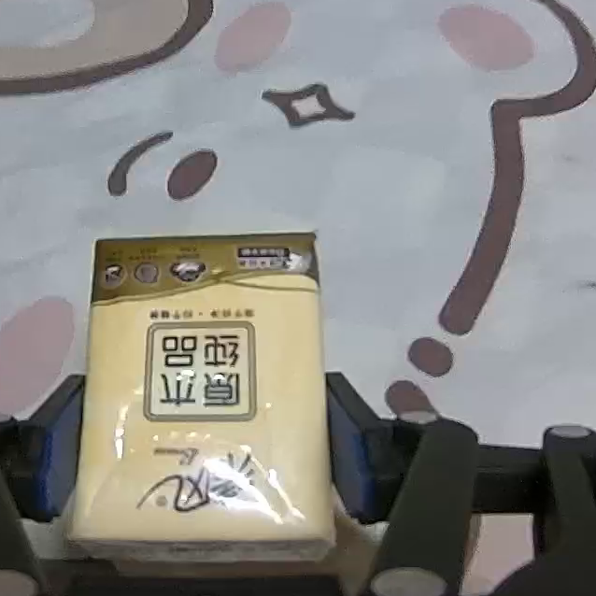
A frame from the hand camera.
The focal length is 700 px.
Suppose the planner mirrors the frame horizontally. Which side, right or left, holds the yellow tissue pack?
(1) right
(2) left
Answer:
1
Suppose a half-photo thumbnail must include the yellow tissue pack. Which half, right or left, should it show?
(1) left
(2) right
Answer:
1
